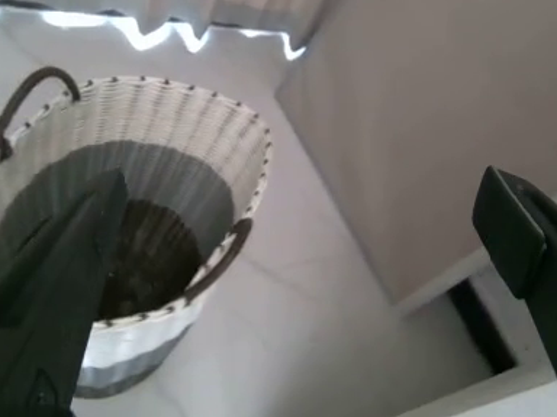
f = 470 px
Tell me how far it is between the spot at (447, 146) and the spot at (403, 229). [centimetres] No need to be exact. 24
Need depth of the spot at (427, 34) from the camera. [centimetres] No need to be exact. 114
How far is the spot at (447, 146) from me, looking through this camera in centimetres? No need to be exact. 112
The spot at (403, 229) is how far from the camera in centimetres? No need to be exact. 124
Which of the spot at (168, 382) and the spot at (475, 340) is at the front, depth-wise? spot at (168, 382)
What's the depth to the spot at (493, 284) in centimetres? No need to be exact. 121
